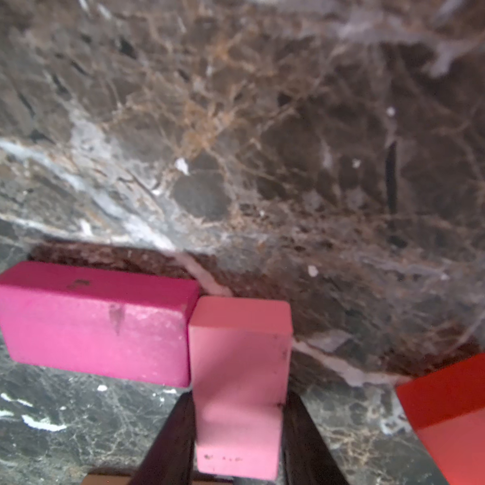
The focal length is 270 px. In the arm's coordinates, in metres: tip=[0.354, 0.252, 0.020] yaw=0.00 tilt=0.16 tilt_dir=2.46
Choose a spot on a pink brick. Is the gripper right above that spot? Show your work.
Pink brick: pixel (239, 365)
Going straight down, the gripper lands at: (237, 404)
Offset right in the picture ≈ 0.001 m
Offset up in the picture ≈ 0.024 m
Picture right, in the arm's axes = (cos(yaw), sin(yaw)) = (cos(0.00), sin(0.00)) = (1.000, 0.000)
Picture up, in the arm's axes = (-sin(yaw), cos(yaw)) = (0.000, 1.000)
Move = offset right × picture right + offset up × picture up = 0.001 × (1.000, 0.000) + 0.024 × (0.000, 1.000) = (0.001, 0.024) m
New position = tip + move = (0.354, 0.252) + (0.001, 0.024) = (0.355, 0.276) m
Distance to move = √(0.001² + 0.024²) = 0.024 m
Lined up (within 0.02 m)? 0.024 ≥ 0.02, so no
